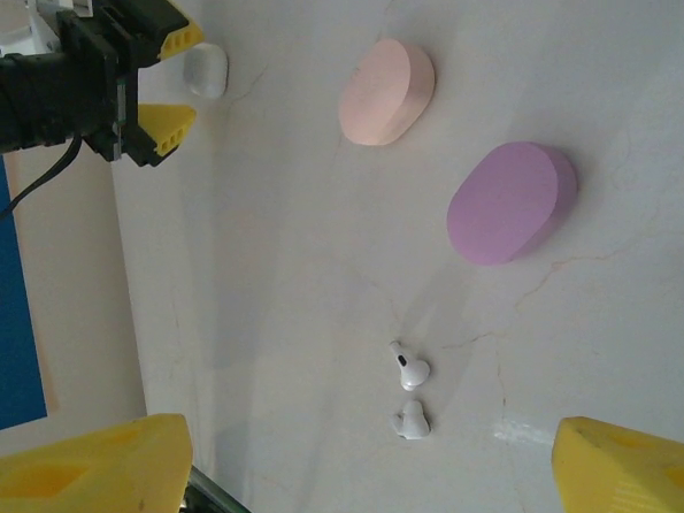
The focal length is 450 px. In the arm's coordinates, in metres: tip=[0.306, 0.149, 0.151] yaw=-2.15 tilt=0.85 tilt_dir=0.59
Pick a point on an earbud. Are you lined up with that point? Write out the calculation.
Earbud: pixel (409, 423)
Spot straight below the gripper: (612, 319)
Offset right in the image ≈ -0.101 m
Offset up in the image ≈ -0.081 m
Image right, in the arm's axes = (cos(yaw), sin(yaw)) = (cos(-2.15), sin(-2.15)) = (-0.547, -0.837)
Image up, in the arm's axes = (-sin(yaw), cos(yaw)) = (0.837, -0.547)
Move = offset right × image right + offset up × image up = -0.101 × (-0.547, -0.837) + (-0.081) × (0.837, -0.547) = (-0.013, 0.129) m
Goal = tip + move = (0.306, 0.149) + (-0.013, 0.129) = (0.293, 0.278) m
Length of the move = √((-0.013)² + 0.129²) = 0.130 m
Lined up (within 0.02 m)? 0.130 ≥ 0.02, so no
